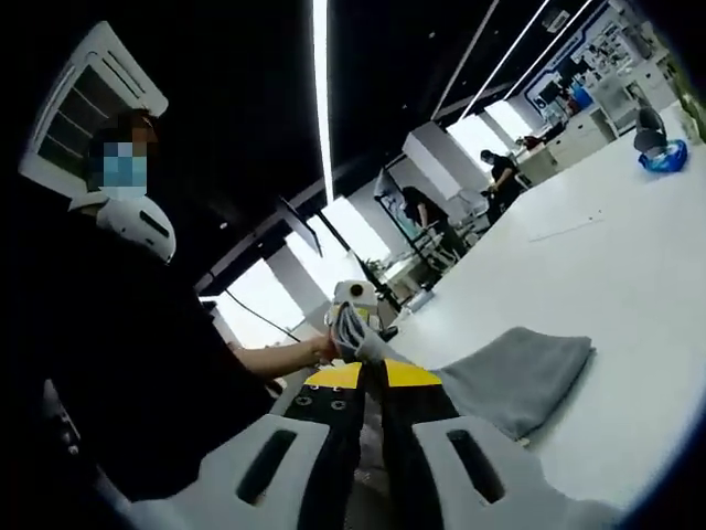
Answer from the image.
**Relative to the camera, is the spot at pixel (352, 56) farther off than the spot at pixel (394, 401)? Write 1 for yes and 0 for no.**
1

**Relative to the camera, is the spot at pixel (539, 258) farther off than the spot at pixel (344, 104)? Write 1 for yes and 0 for no.**
0

**Relative to the camera, is the spot at pixel (546, 389) farther off than the spot at pixel (427, 149)? Write 1 for yes and 0 for no.**
0

**the depth at the spot at pixel (342, 103)?**
2.55 m

**Please compute the straight-line distance between the spot at pixel (342, 103) and the spot at pixel (352, 56).**
0.72 m

